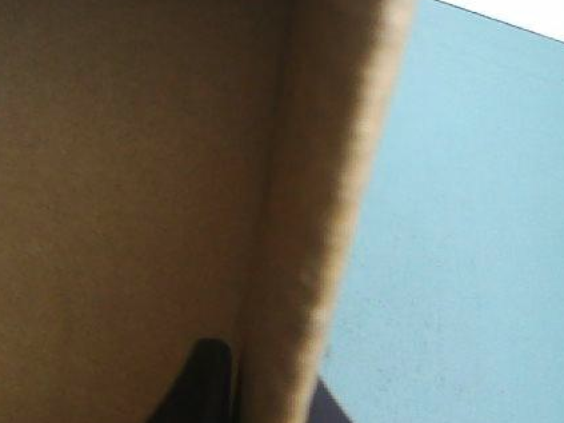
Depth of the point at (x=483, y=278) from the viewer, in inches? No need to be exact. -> Close to 20 inches.
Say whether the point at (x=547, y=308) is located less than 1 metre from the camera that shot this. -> Yes
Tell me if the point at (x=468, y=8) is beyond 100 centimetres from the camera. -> No
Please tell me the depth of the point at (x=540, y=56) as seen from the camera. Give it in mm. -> 638 millimetres from the camera.
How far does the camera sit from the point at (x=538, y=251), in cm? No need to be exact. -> Maybe 54 centimetres.
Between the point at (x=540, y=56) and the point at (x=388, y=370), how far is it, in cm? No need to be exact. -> The distance is about 35 centimetres.
